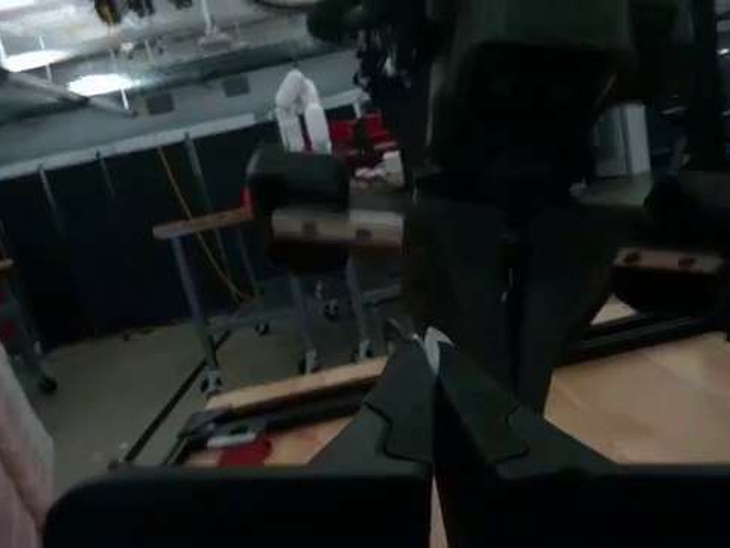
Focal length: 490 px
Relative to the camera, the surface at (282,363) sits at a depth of 10.0 ft.
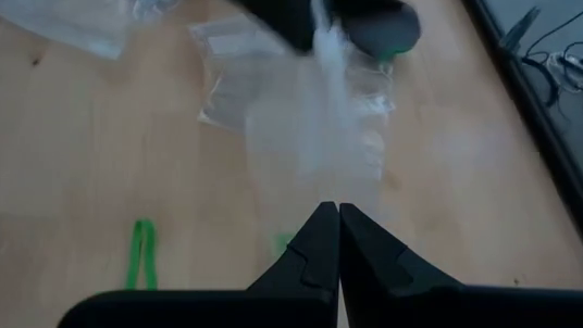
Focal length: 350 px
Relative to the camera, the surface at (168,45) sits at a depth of 1.1 ft.
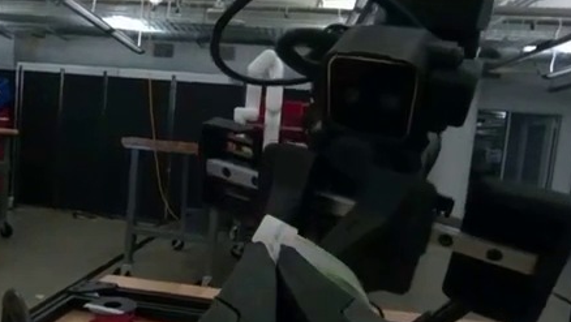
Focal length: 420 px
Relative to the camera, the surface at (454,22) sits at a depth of 0.8 ft.
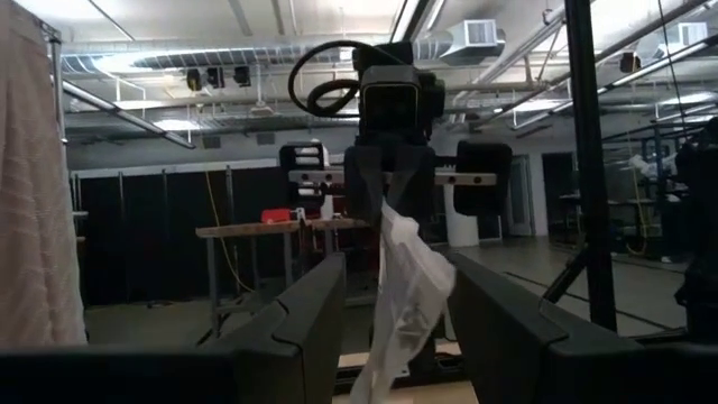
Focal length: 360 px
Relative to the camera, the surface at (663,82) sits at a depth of 14.9 ft.
